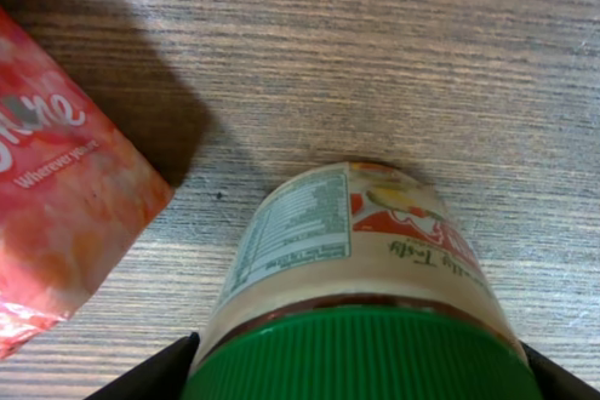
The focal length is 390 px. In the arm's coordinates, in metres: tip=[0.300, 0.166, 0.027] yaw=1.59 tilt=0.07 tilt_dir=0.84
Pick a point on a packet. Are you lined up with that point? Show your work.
Packet: at (67, 193)
Going straight down, the gripper lands at: (344, 263)
Error right in the picture: about -0.055 m
Error up in the picture: about 0.043 m
Picture right, in the arm's axes = (cos(yaw), sin(yaw)) = (cos(1.59), sin(1.59)) = (-0.019, 1.000)
Picture up, in the arm's axes = (-sin(yaw), cos(yaw)) = (-1.000, -0.019)
Move = error right * picture right + error up * picture up = -0.055 * (-0.019, 1.000) + 0.043 * (-1.000, -0.019) = (-0.042, -0.056) m
Target = tip + move = (0.300, 0.166) + (-0.042, -0.056) = (0.258, 0.110) m
Distance to move = sqrt((-0.042)^2 + (-0.056)^2) = 0.070 m
Lined up (within 0.02 m)? 0.070 >= 0.02, so no
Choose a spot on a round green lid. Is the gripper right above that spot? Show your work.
Round green lid: at (369, 369)
Going straight down, the gripper lands at: (344, 263)
Error right in the picture: about 0.002 m
Error up in the picture: about 0.029 m (as if seen from straight overhead; perspective puts the point's pixel below the landing spot)
Picture right, in the arm's axes = (cos(yaw), sin(yaw)) = (cos(1.59), sin(1.59)) = (-0.019, 1.000)
Picture up, in the arm's axes = (-sin(yaw), cos(yaw)) = (-1.000, -0.019)
Move = error right * picture right + error up * picture up = 0.002 * (-0.019, 1.000) + 0.029 * (-1.000, -0.019) = (-0.029, 0.001) m
Target = tip + move = (0.300, 0.166) + (-0.029, 0.001) = (0.271, 0.167) m
Distance to move = sqrt((-0.029)^2 + 0.001^2) = 0.029 m
Lined up (within 0.02 m)? 0.029 >= 0.02, so no
